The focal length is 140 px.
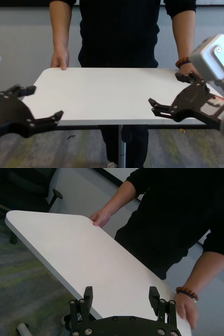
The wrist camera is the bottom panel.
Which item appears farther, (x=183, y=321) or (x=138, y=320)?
(x=183, y=321)

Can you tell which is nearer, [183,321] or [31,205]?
[183,321]

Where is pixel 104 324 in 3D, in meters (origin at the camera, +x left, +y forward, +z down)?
(0.006, 0.105, 0.055)

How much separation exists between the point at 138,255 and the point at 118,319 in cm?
62.9

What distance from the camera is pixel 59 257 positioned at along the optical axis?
0.33 m

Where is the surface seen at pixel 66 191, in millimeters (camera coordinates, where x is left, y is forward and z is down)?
(525, 1589, -705)

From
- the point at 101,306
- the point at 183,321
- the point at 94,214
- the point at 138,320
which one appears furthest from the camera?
the point at 94,214

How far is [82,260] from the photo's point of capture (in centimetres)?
38.1

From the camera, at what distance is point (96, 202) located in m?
1.45

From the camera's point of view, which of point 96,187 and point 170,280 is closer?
point 170,280

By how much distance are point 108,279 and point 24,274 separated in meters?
1.07

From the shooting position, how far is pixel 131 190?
704 millimetres

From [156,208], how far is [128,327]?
61.1cm

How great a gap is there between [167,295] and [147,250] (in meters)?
0.24

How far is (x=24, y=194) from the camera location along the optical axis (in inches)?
55.06

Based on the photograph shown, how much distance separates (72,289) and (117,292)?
124mm

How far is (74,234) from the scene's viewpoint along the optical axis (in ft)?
1.55

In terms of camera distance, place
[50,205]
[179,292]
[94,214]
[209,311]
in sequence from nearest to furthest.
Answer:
1. [179,292]
2. [94,214]
3. [209,311]
4. [50,205]

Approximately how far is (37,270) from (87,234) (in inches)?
38.58

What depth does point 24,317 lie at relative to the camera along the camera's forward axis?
906 mm

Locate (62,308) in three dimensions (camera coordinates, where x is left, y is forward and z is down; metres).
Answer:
(0.401, 1.104, 0.451)

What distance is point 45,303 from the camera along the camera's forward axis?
1060mm

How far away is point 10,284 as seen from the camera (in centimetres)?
102.3
